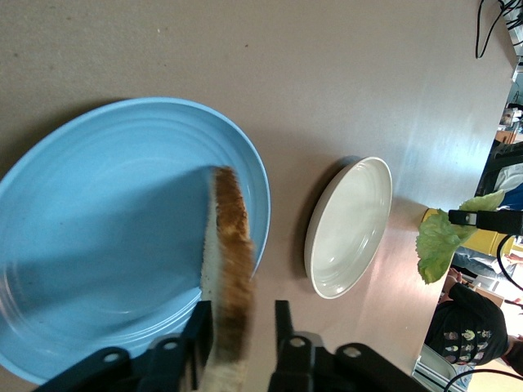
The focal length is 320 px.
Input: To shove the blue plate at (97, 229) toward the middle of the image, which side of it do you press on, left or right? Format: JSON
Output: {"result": "left"}
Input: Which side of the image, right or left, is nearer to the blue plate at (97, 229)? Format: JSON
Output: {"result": "left"}
